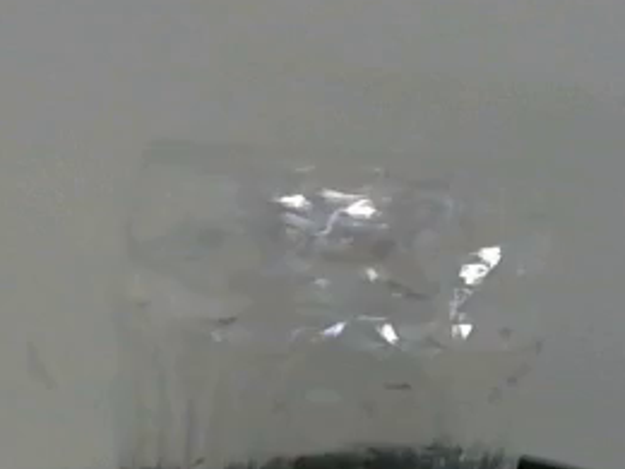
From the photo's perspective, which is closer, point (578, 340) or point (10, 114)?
point (578, 340)

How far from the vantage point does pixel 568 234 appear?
35.0cm

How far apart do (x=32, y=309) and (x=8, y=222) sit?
47mm

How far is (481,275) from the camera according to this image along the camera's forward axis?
0.370 m

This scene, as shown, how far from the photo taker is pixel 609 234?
34.3cm

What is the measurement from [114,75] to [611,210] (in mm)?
210

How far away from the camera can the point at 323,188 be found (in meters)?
0.383

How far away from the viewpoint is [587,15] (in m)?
0.320

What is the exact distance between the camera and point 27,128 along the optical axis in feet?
1.447

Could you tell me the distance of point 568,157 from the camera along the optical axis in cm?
34.0

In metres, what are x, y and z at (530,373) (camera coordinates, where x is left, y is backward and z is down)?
(-0.088, -0.377, 0.056)

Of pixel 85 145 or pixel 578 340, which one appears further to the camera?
pixel 85 145

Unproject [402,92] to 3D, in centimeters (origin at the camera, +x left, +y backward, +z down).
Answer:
(-3.3, -35.7, -5.1)

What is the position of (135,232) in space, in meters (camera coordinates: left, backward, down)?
(0.080, -0.434, 0.000)

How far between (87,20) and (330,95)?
0.111 m

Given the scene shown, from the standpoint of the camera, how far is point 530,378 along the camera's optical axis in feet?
1.242

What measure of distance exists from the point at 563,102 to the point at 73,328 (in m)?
0.269

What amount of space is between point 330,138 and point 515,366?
0.383 ft

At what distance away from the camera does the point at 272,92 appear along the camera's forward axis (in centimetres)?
38.0

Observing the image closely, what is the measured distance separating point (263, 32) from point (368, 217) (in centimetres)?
8.1
